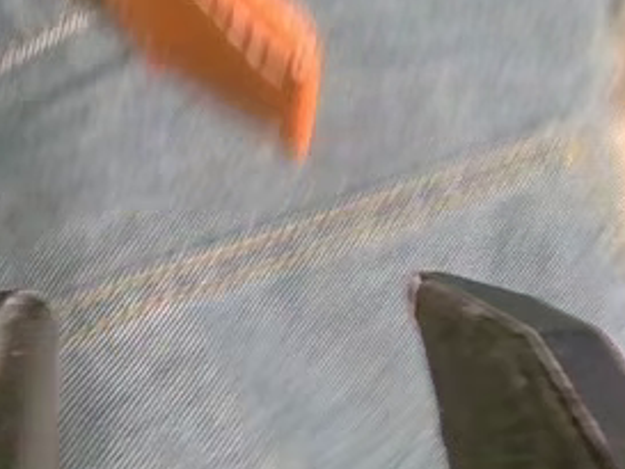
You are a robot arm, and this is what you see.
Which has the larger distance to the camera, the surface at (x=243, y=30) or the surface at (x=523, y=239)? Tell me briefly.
The surface at (x=523, y=239) is further.
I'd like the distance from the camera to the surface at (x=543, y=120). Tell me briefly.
27.6 centimeters, roughly.
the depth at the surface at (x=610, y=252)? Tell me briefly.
It's about 27.3 centimeters away.
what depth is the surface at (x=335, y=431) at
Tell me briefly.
I'd estimate 21.1 centimeters.
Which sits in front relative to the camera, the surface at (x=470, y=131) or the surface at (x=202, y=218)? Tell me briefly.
I'd say the surface at (x=202, y=218).
